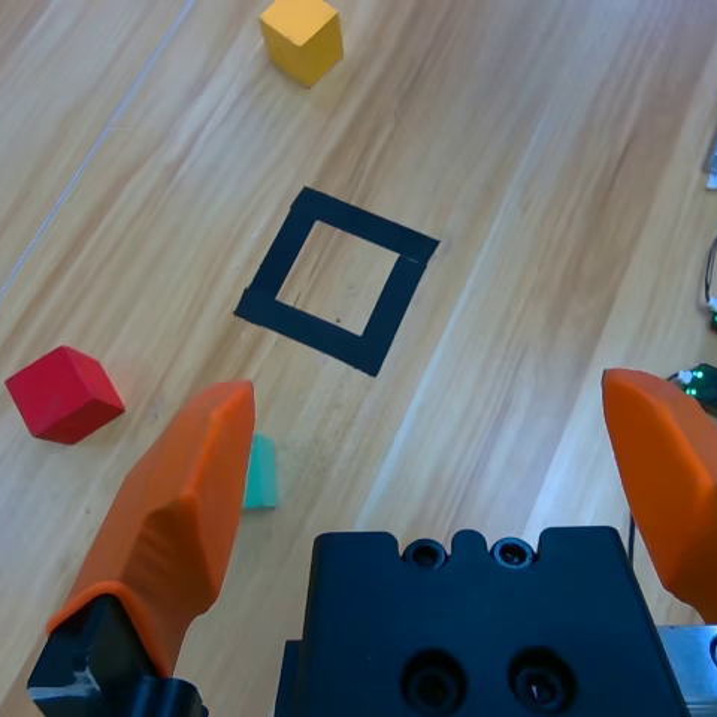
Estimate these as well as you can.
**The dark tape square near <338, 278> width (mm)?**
approx. 101 millimetres

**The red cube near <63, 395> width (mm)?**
approx. 52 millimetres

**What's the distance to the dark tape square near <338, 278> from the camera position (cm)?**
approx. 38.7 centimetres

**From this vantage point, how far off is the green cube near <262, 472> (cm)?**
approx. 33.6 centimetres

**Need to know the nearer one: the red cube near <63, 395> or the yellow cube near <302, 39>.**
the red cube

